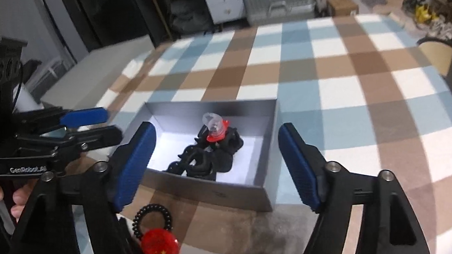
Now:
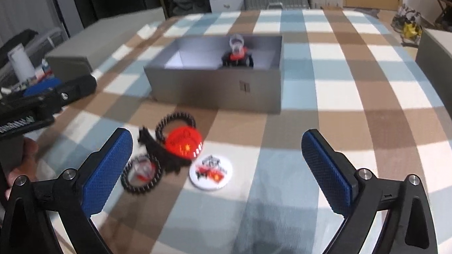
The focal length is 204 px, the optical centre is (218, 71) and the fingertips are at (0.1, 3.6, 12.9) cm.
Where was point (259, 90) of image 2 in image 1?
[239, 198]
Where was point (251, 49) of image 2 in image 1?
[237, 117]
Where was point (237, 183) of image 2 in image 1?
out of view
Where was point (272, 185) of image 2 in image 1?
out of view
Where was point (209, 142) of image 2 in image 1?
[187, 246]
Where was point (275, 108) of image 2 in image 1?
[264, 208]
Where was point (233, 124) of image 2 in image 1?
[214, 226]
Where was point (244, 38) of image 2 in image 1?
[221, 112]
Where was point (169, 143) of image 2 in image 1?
[144, 244]
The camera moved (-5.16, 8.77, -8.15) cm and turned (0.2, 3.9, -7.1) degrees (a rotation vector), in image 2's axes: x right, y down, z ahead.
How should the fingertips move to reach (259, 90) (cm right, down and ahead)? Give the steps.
In image 1: (239, 198)
Lens distortion: too large to triangulate
Depth ≈ 23.0 cm
Right of the camera ≈ 4.8 cm
Down from the camera ≈ 2.3 cm
Offset = (right, down, depth) - fingertips = (4.8, 2.3, 23.0) - (0.1, 3.6, 12.9) = (4.7, -1.3, 10.1) cm
Between the fingers? no
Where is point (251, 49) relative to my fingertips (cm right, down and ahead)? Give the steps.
In image 1: (237, 117)
Lens distortion: small
With the camera's turn undone = (237, 117) rotated by (-0.2, -3.9, 7.1) degrees = (217, 119)
Shift in y = 119 - 49 = 70 px
Pixels from centre = 119 - 71 = 48 px
Depth = (focal length · move down - pixels from centre · move ahead) / shift = (204 · 8.77 - 48 · (-8.15)) / 70 = (1789.08 - (-391.2)) / 70 = 2180.28 / 70 = 31.1 cm
Right of the camera = (x - centre x) · depth / focal length = (251 - 218) · 31.1 / 204 = 5.0 cm
Down from the camera = (y - centre y) · depth / focal length = (49 - 71) · 31.1 / 204 = -3.4 cm
Offset = (right, down, depth) - fingertips = (5.0, -3.4, 31.1) - (0.1, 3.6, 12.9) = (4.9, -7.0, 18.2) cm
Between the fingers? no
